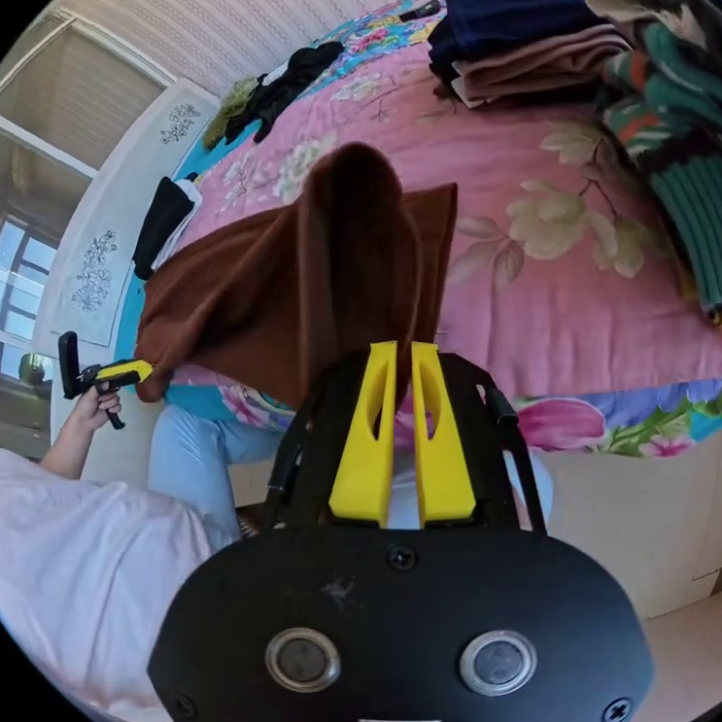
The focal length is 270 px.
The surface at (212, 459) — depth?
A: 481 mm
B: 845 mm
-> A
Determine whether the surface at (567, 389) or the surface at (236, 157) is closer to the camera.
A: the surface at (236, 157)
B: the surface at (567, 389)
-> B
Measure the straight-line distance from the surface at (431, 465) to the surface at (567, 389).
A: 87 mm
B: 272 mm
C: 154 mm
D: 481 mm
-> C
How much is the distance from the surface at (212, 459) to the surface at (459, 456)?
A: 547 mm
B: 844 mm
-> A
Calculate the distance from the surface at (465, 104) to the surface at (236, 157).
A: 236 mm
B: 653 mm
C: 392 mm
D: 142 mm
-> B
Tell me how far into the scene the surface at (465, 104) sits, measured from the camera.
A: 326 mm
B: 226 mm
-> B
